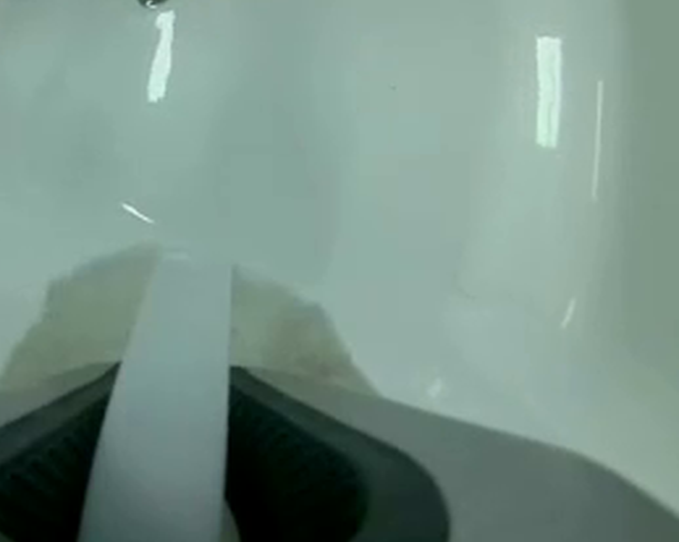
Operator: depth from camera for point (523,126)
Report lengths in inches. Answer in JSON.
Robot: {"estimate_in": 14.4}
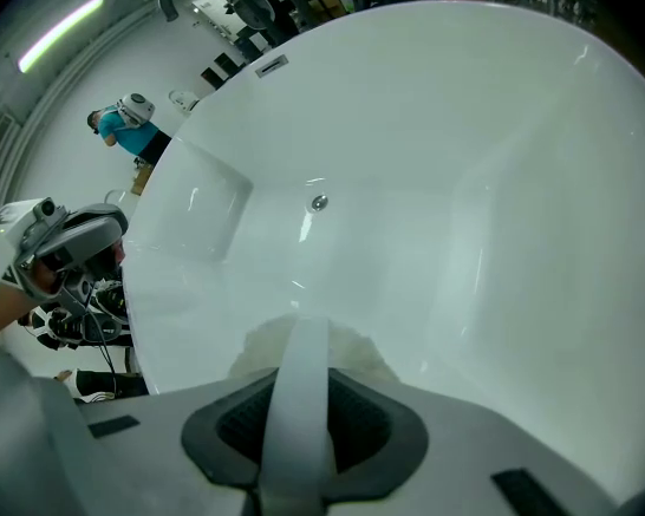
Operator: depth from camera for point (461,155)
Report lengths in inches. Answer in JSON.
Robot: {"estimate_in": 15.3}
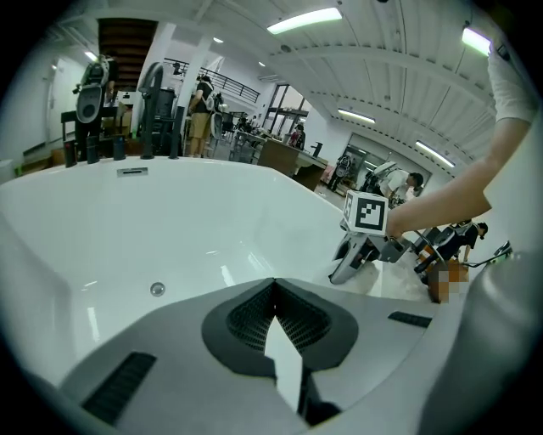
Operator: depth from camera for point (161,157)
Report lengths in inches. Answer in JSON.
Robot: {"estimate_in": 13.9}
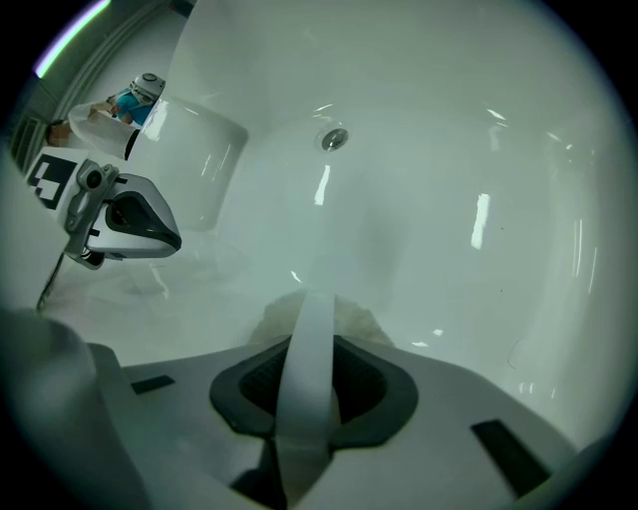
Operator: depth from camera for point (318,268)
Report lengths in inches. Answer in JSON.
Robot: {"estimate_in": 10.7}
